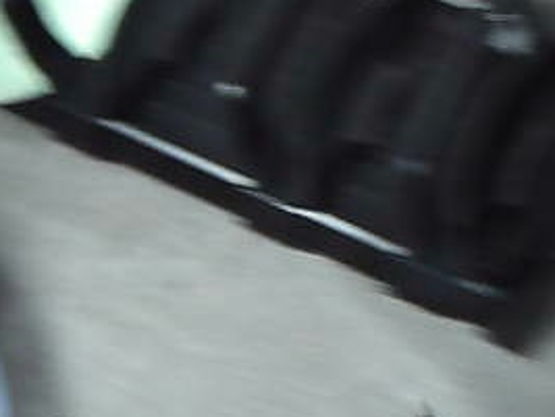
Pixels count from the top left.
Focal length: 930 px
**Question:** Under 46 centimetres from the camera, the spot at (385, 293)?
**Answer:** yes

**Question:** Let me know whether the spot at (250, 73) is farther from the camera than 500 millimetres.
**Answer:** no

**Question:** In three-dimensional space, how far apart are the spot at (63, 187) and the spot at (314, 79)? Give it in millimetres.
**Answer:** 101 millimetres

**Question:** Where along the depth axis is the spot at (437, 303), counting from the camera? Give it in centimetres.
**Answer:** 31.5 centimetres

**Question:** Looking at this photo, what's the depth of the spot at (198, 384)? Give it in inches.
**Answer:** 12.3 inches

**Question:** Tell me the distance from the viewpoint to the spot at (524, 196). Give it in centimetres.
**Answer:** 32.5 centimetres

